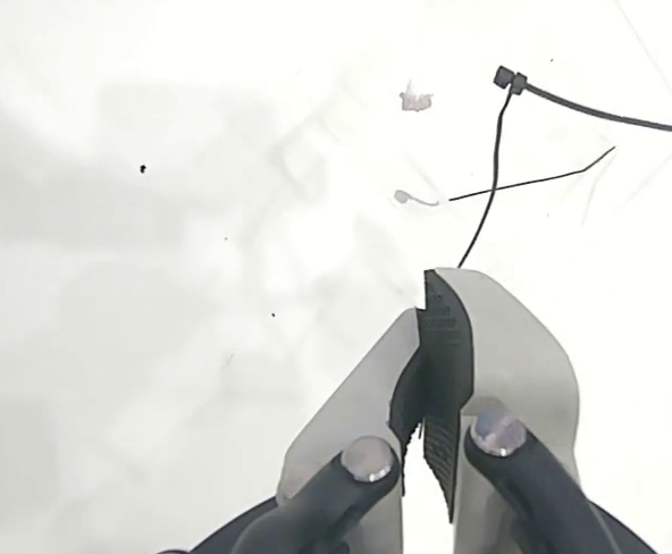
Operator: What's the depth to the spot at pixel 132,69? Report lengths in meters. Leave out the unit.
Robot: 0.196
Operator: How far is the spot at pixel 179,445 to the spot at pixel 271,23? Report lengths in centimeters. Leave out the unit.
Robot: 15.4
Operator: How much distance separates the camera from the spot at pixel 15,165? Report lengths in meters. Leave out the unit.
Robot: 0.192
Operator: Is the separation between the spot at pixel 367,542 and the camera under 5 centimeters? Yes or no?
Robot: No.
